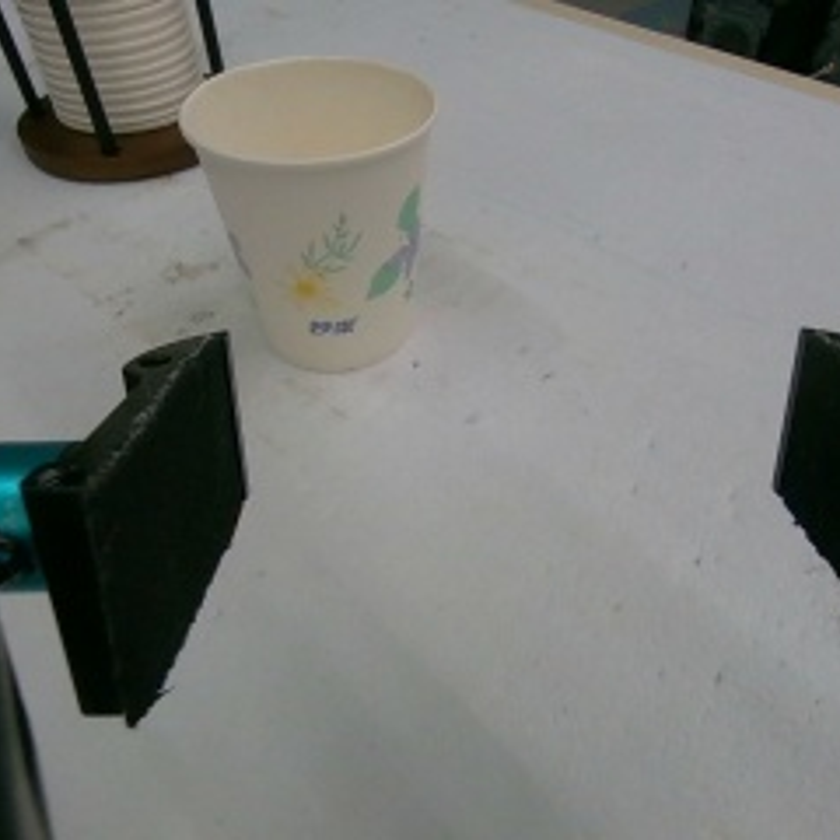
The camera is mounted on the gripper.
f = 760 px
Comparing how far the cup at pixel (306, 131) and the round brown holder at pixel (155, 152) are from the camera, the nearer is the cup.
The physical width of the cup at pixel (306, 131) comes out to 0.058m.
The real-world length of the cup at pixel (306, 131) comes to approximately 0.096m.
